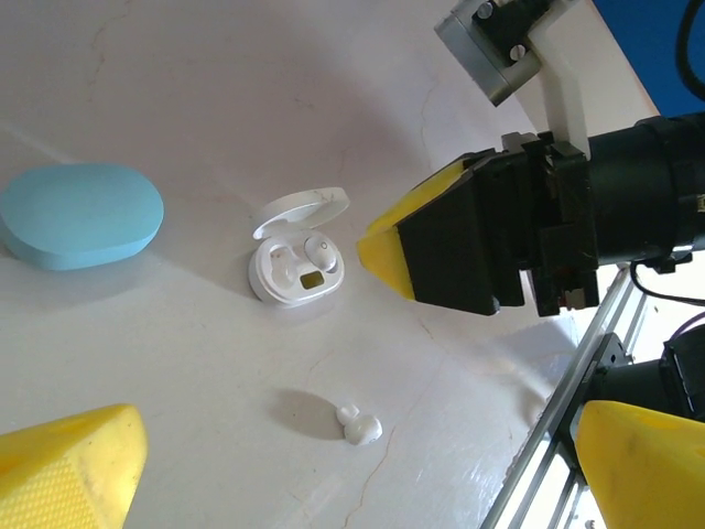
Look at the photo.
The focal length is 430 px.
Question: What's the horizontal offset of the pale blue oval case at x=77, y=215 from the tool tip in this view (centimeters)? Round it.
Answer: 11cm to the left.

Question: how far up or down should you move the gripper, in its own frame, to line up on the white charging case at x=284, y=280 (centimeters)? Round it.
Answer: 4cm down.

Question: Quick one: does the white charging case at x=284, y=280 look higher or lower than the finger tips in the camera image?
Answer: Higher.

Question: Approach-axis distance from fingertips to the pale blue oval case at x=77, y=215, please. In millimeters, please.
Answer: About 92mm.

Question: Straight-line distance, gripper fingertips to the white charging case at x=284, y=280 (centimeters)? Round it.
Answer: About 14cm.

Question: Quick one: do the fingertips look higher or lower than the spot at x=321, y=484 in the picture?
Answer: Higher.

